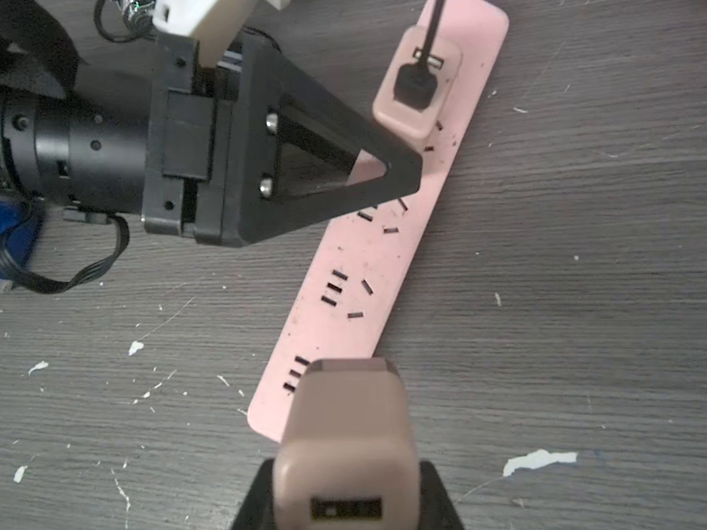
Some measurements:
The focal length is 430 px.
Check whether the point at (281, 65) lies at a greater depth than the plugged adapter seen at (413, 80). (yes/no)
no
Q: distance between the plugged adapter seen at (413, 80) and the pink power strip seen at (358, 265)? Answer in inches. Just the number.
3.3
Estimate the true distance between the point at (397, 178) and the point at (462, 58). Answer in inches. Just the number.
3.2
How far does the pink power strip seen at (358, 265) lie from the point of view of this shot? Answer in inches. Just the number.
8.3
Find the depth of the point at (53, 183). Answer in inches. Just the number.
6.3
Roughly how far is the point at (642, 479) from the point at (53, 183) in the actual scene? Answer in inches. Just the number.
10.5
